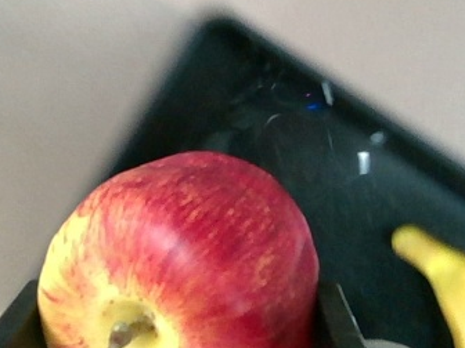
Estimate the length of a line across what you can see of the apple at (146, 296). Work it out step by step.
True span ≈ 7.0 cm
Endpoints: (38, 296), (314, 296)
Apparent span = 314 - 38 = 276 px
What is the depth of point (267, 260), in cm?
12.5
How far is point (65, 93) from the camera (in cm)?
36.7
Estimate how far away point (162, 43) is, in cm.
35.0
